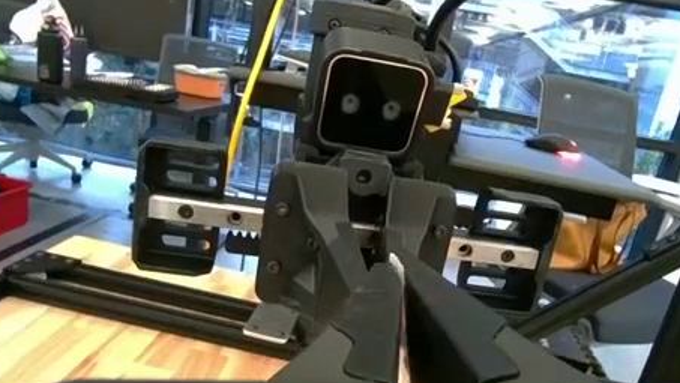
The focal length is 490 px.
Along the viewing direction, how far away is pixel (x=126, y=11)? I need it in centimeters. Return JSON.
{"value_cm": 283.1}
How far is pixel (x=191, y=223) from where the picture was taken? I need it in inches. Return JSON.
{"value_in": 8.5}
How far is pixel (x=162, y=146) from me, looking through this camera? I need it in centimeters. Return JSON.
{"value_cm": 20.3}
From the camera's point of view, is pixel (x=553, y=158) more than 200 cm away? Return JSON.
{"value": false}
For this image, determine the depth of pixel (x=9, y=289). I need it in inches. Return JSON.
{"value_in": 21.3}
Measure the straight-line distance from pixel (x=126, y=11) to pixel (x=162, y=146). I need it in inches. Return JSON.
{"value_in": 120.3}
